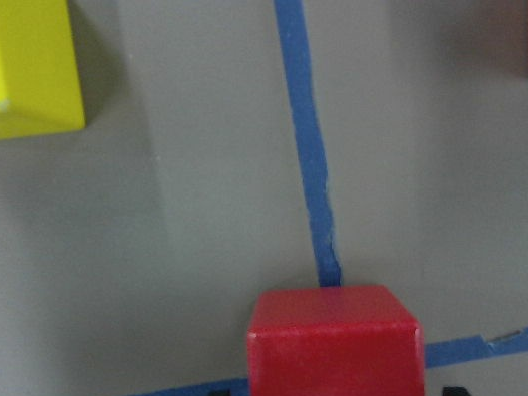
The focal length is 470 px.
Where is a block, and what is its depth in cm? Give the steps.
Location: (335, 372)
Endpoints: (250, 384), (424, 382)
Size in pixels = sqrt((424 - 250)^2 + (384 - 382)^2) = 174 px
Real size ≈ 4.9 cm
Distance from the camera = focal length * real size / size in pixels = 470 * 4.9 / 174 = 13.2 cm
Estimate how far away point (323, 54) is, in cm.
16.2
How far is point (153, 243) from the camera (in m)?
0.173
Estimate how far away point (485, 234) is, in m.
0.175
